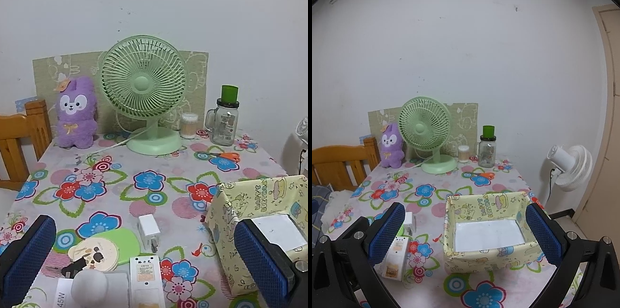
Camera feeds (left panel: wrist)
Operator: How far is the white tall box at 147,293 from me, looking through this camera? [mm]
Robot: The depth is 244 millimeters.
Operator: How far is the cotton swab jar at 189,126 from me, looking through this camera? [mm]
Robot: The depth is 692 millimeters.
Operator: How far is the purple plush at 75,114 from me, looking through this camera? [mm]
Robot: The depth is 605 millimeters.
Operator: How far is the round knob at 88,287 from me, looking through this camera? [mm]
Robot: The depth is 226 millimeters.
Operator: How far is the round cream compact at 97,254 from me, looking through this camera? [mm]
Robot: The depth is 301 millimeters.
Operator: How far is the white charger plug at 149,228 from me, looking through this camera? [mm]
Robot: The depth is 329 millimeters.
